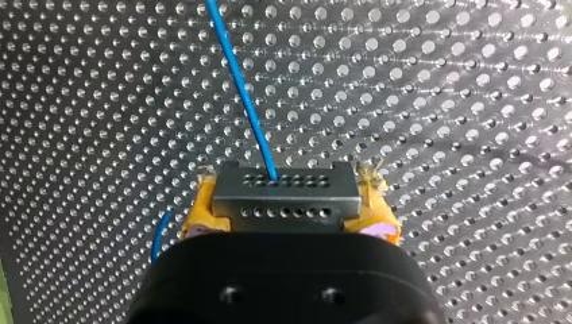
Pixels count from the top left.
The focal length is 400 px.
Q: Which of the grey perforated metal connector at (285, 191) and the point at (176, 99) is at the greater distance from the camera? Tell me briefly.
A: The point at (176, 99) is farther.
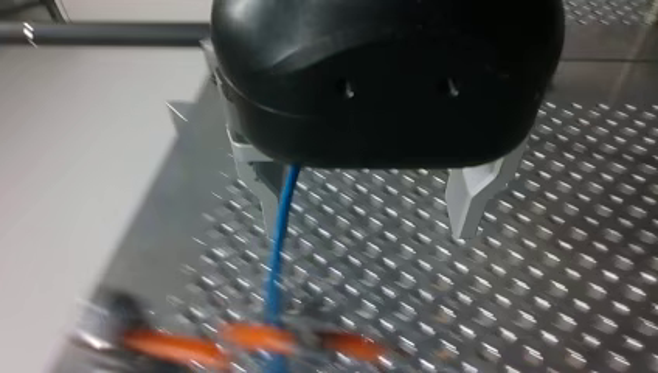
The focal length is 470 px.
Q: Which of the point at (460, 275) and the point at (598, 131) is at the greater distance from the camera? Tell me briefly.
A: The point at (598, 131) is farther.
